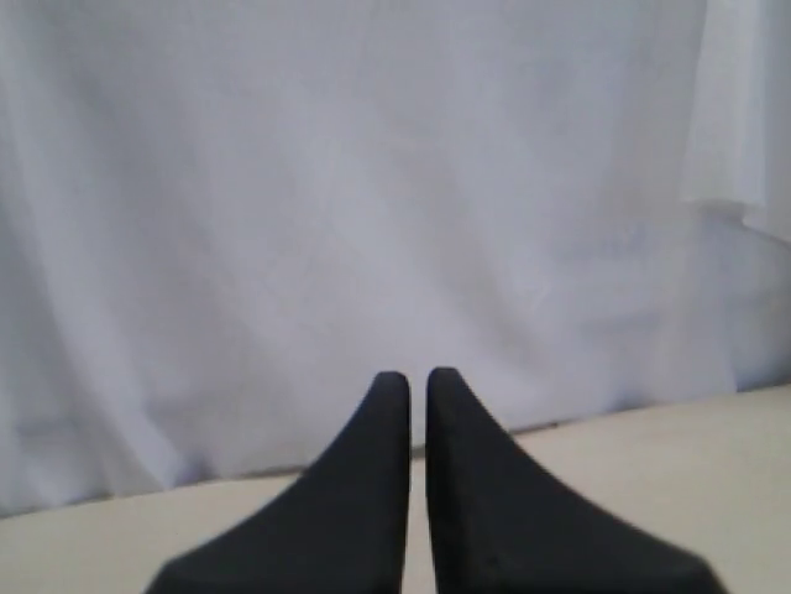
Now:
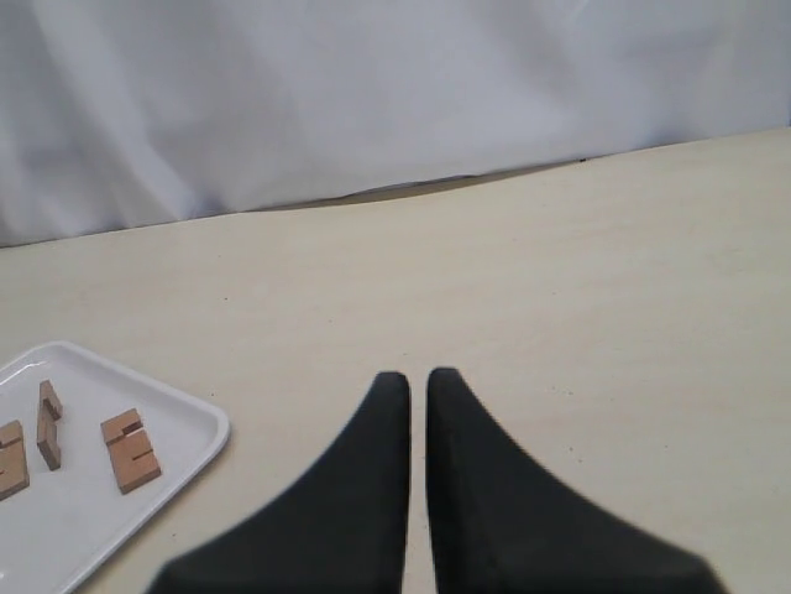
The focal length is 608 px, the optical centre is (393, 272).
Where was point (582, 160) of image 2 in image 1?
[554, 424]
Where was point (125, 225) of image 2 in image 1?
[111, 493]
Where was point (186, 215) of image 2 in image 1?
[173, 484]
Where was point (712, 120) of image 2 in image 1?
[667, 388]
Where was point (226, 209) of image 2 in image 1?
[213, 475]
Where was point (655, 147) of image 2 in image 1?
[619, 411]
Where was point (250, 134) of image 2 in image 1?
[242, 406]
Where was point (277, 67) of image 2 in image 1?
[272, 350]
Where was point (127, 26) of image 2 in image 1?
[137, 320]
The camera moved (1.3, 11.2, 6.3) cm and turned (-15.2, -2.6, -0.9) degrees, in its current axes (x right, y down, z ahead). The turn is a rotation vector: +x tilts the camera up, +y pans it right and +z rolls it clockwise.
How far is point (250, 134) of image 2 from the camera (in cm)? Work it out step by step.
In image 1: (242, 406)
Lens distortion: small
Corrected for the turn = (242, 406) rotated by (15.2, 2.6, 0.9) degrees = (273, 240)
Disparity in y = 240 − 134 = 106 px
Pixels from centre = 240 − 272 = -32 px
Depth = (focal length × move down − pixels from centre × move ahead) ÷ disparity = (608 × 11.2 − (-32) × 6.3) ÷ 106 = (6809.6 − (-201.6)) ÷ 106 = 7011.2 ÷ 106 = 66.1 cm
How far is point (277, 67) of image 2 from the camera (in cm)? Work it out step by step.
In image 1: (272, 350)
Lens distortion: small
Corrected for the turn = (272, 350) rotated by (15.2, 2.6, 0.9) degrees = (300, 186)
Disparity in y = 186 − 67 = 119 px
Pixels from centre = 186 − 272 = -86 px
Depth = (focal length × move down − pixels from centre × move ahead) ÷ disparity = (608 × 11.2 − (-86) × 6.3) ÷ 119 = (6809.6 − (-541.8)) ÷ 119 = 7351.4 ÷ 119 = 61.8 cm
